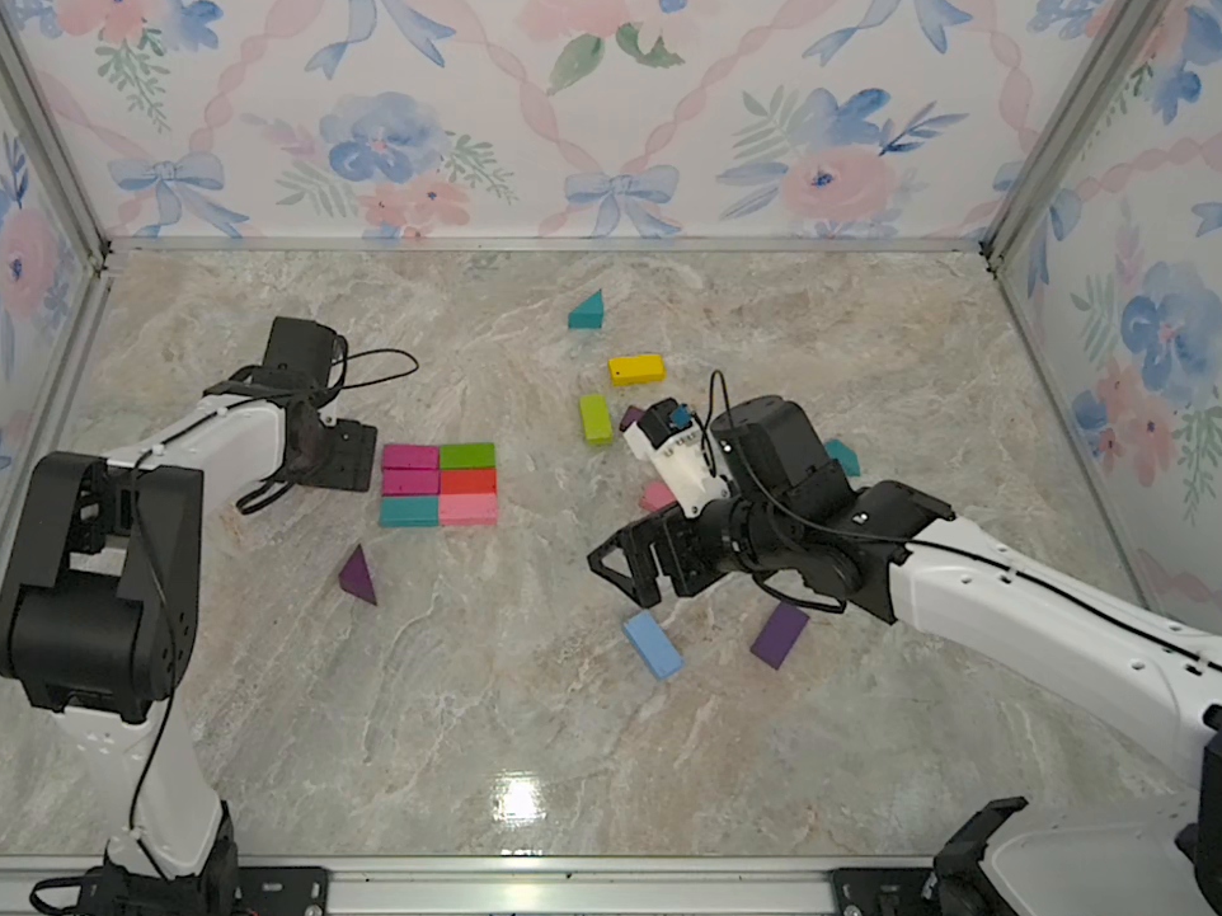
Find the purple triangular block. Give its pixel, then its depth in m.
(355, 577), 0.923 m
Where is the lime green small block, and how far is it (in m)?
(596, 412), 1.063 m
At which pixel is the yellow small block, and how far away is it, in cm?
(625, 372), 109.8 cm
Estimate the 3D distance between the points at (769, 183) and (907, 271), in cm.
21.1
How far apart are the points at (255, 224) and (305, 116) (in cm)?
19.8
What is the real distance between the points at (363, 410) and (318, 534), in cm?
15.8
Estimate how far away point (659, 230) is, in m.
1.27
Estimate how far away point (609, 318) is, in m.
1.16
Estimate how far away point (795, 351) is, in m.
1.13
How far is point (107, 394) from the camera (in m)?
1.09
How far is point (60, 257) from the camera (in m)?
1.21
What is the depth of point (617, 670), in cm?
89.0
